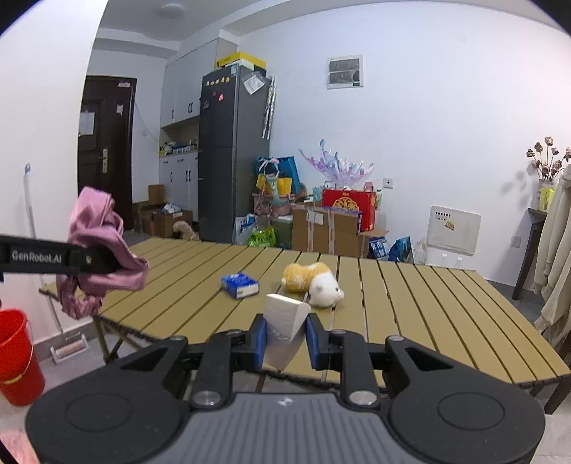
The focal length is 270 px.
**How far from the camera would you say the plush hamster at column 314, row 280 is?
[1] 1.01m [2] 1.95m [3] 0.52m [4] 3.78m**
3

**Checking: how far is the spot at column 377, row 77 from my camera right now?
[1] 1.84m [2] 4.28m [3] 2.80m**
1

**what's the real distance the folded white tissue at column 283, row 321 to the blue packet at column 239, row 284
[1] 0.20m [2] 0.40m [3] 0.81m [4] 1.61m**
2

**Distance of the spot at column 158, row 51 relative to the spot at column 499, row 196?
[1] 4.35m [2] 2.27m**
1

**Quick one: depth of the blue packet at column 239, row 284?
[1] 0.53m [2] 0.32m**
1

